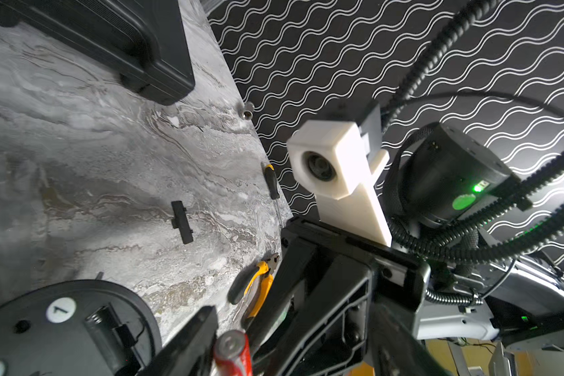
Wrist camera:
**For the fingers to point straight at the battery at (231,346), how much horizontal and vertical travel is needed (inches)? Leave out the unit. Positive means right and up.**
-1.0, 0.0

